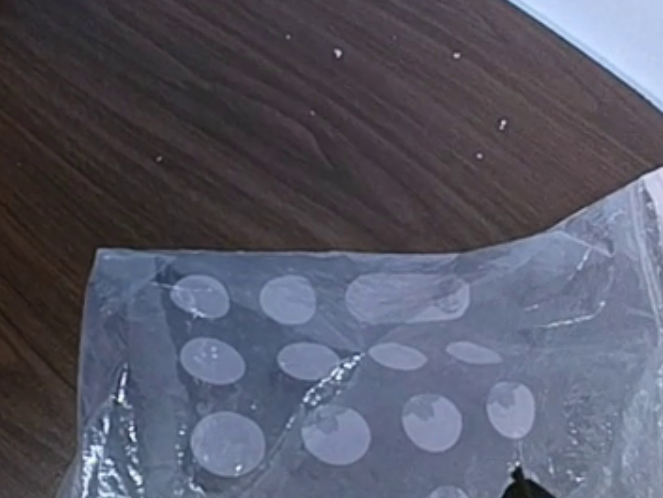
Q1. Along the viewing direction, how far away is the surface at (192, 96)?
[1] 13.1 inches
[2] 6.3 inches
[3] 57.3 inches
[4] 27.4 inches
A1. [1]

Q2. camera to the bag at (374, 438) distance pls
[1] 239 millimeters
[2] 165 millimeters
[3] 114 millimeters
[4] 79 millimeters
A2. [1]

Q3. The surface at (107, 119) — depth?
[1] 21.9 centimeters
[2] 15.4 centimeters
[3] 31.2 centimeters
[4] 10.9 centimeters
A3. [3]

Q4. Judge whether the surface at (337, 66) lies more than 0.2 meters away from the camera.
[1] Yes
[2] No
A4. [1]

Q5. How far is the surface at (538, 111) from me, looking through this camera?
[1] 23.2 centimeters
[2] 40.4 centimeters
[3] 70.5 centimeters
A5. [2]

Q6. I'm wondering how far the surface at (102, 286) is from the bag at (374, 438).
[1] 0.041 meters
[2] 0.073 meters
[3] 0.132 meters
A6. [3]

